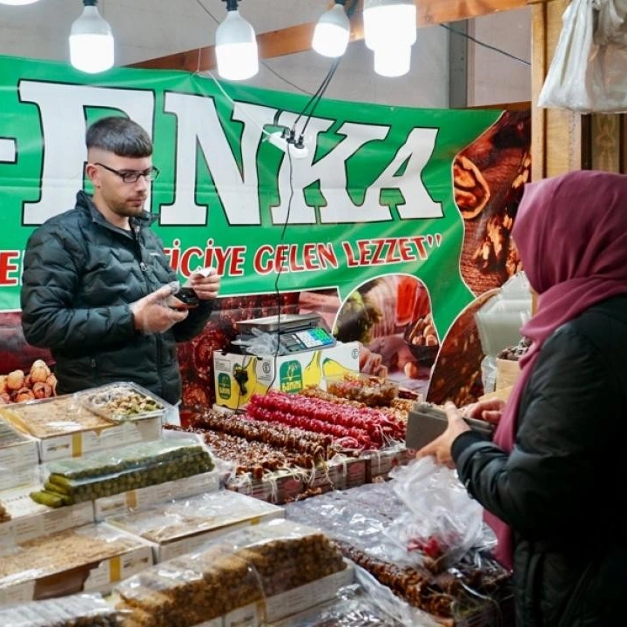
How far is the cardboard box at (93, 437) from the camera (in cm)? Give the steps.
Edge pixels: (38, 451), (163, 427)
True size: about 31.8 cm
Apparent size = sqrt((163 - 38)^2 + (451 - 427)^2) = 127 px
Focal length: about 860 px
Depth = focal length * true size / apparent size = 860 * 31.8 / 127 = 215.3 cm
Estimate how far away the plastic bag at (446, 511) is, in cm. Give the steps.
Edge pixels: (430, 458), (431, 566)
True size: about 26.5 cm
Apparent size = sqrt((431 - 430)^2 + (566 - 458)^2) = 108 px
Depth = focal length * true size / apparent size = 860 * 26.5 / 108 = 211.0 cm
